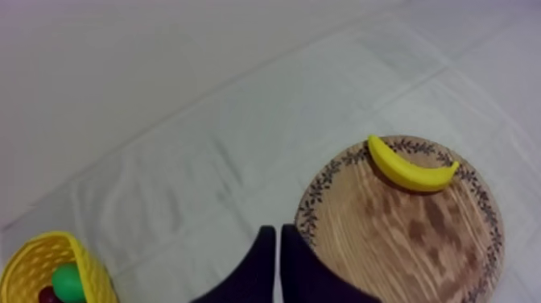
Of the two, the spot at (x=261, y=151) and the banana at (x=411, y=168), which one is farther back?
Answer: The spot at (x=261, y=151) is farther.
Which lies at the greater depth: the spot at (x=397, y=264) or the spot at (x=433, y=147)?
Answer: The spot at (x=433, y=147) is further away.
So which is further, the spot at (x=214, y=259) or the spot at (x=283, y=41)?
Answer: The spot at (x=283, y=41), by depth.
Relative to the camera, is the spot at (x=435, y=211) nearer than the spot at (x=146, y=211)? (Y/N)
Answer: Y
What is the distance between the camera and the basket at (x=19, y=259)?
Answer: 327 millimetres from the camera.
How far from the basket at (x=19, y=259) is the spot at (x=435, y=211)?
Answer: Straight line: 626 millimetres.
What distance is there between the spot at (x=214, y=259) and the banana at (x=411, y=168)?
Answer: My estimate is 327 millimetres.
